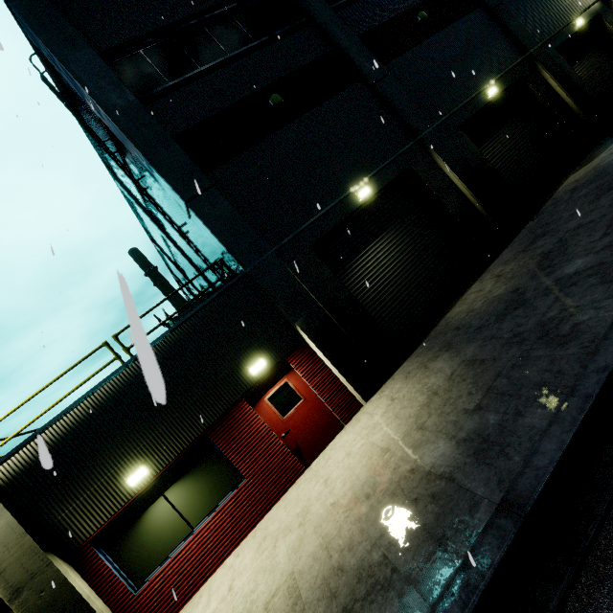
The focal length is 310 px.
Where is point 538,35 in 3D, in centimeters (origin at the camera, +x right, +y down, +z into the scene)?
(1070, -1246, 1412)

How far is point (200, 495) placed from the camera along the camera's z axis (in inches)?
289

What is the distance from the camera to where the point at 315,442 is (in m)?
8.20

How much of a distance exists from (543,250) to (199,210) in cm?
935

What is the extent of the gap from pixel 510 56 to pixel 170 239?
1777 centimetres

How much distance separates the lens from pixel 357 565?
4.14 meters

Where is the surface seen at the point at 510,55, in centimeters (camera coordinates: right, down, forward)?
(891, -1096, 1336)

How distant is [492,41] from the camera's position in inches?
522

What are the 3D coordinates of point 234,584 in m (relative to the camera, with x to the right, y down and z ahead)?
(-1.39, 5.36, 5.91)

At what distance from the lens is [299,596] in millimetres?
4449

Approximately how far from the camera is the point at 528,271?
780 centimetres

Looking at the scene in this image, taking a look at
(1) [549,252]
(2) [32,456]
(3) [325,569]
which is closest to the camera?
(3) [325,569]

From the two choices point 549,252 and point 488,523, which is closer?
point 488,523

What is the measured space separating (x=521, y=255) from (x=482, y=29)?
11.4 m

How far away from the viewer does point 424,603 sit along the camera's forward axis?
3.13 m

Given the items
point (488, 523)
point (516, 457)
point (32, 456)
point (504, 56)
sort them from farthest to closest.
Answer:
point (504, 56) → point (32, 456) → point (516, 457) → point (488, 523)

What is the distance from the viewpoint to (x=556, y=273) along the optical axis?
6660 millimetres

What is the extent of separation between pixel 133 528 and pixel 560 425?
846 cm

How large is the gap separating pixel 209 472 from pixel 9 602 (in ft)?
13.4

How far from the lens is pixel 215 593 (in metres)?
6.15

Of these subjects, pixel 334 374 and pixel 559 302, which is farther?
pixel 334 374

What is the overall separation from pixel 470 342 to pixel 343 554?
490cm

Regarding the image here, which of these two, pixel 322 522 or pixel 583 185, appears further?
pixel 583 185
